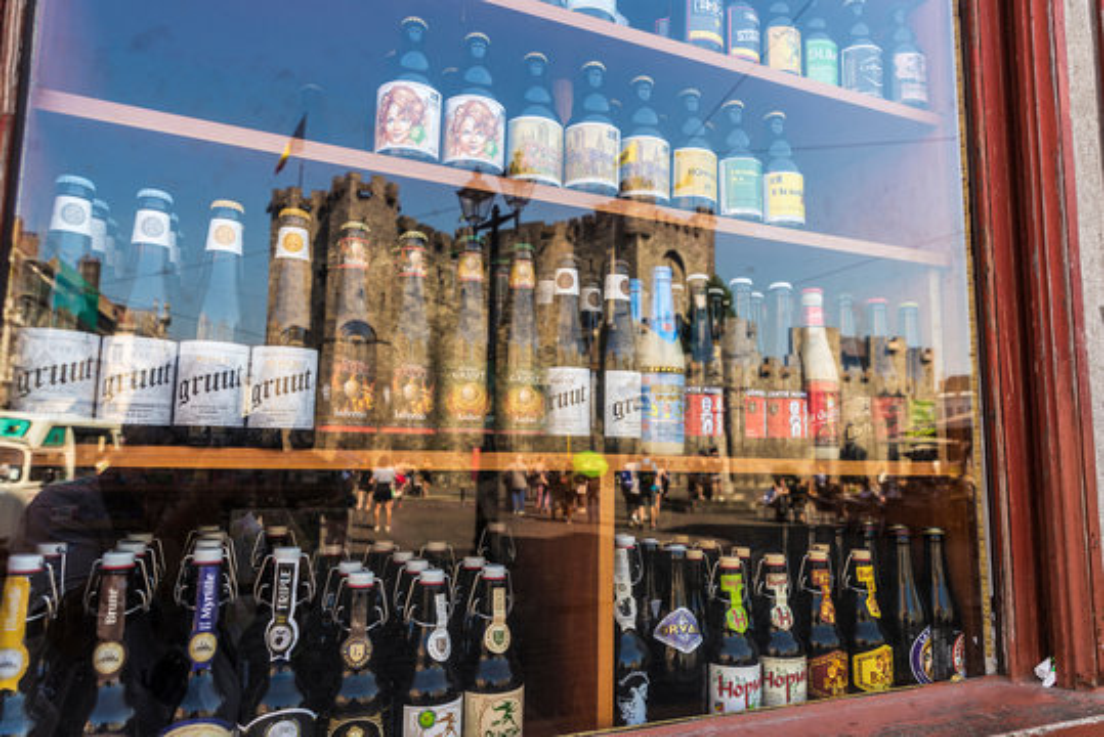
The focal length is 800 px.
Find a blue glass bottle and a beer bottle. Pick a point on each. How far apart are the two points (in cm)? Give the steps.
Blue glass bottle: at (410, 103), depth: about 102.4 cm
Beer bottle: at (216, 338), depth: about 95.2 cm
Difference across the image: about 37.3 cm
Depth difference = 102.4 - 95.2 = 7.2 cm
Total distance = sqrt(difference across the image^2 + depth difference^2) = sqrt(37.3^2 + 7.2^2) = 38.0 cm
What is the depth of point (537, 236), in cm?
120.1
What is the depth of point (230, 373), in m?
0.889
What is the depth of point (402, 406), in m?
1.006
